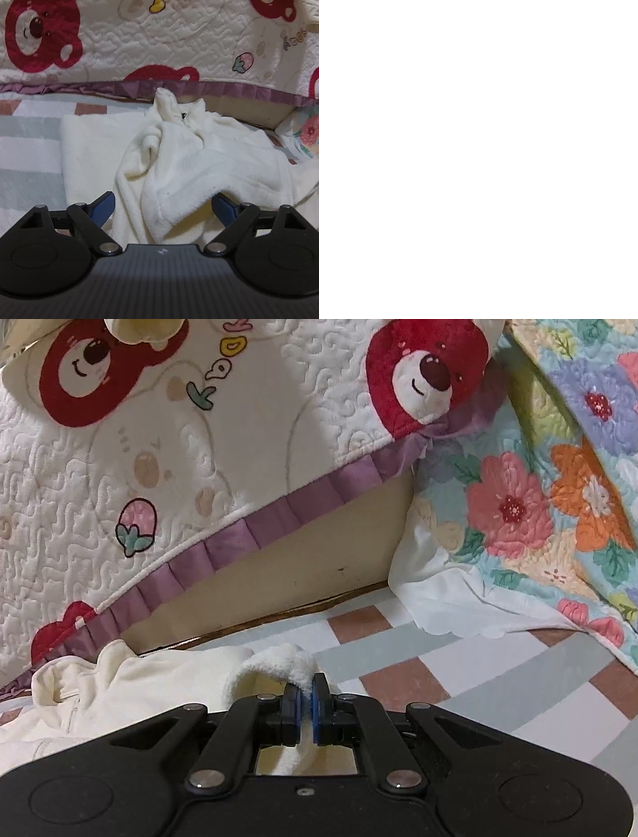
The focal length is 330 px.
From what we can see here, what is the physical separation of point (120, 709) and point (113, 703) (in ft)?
0.077

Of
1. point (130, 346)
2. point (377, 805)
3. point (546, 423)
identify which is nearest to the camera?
point (377, 805)

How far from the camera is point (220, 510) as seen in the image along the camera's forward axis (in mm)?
405

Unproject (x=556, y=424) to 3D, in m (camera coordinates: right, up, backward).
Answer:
(0.357, 0.238, -0.367)

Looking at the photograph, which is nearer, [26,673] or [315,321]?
[315,321]

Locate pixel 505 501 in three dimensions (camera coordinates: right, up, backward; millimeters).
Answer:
(278, 120, -435)

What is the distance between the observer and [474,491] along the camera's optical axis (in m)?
0.433

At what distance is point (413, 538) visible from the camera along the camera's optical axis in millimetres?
465

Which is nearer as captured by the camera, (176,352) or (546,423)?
(176,352)

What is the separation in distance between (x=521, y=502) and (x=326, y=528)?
30.1 cm

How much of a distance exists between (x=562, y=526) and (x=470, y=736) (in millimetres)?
508

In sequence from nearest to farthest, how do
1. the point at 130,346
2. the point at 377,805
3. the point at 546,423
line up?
1. the point at 377,805
2. the point at 130,346
3. the point at 546,423

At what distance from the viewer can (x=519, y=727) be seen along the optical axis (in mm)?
224

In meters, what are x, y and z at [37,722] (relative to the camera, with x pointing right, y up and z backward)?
(-0.406, -0.197, -0.315)

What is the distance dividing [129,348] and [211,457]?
8.40 inches

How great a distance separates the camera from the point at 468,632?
1.169 feet

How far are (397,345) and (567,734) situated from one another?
47.8 centimetres

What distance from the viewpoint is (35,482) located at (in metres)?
0.331

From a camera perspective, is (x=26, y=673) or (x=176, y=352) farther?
(x=26, y=673)

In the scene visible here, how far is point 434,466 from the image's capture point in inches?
16.57

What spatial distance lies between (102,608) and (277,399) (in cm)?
37.9

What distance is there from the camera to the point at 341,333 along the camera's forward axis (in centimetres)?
36.2

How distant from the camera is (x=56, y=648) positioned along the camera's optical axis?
0.413 meters
